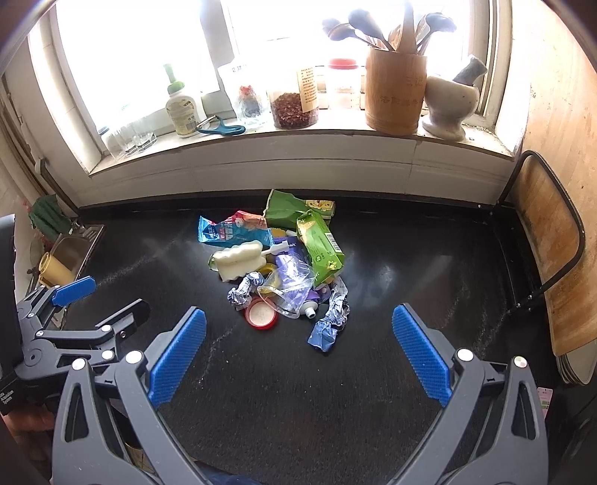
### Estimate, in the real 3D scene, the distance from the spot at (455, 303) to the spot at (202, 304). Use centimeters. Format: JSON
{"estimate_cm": 43.0}

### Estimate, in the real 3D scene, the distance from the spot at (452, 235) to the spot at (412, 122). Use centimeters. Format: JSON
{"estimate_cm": 23.2}

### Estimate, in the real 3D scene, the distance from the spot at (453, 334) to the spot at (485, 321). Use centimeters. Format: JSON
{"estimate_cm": 7.3}

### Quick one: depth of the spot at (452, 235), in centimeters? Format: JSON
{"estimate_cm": 37.9}

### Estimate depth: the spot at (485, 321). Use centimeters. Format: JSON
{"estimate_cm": 27.5}

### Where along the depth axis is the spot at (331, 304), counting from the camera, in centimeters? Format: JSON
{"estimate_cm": 32.0}

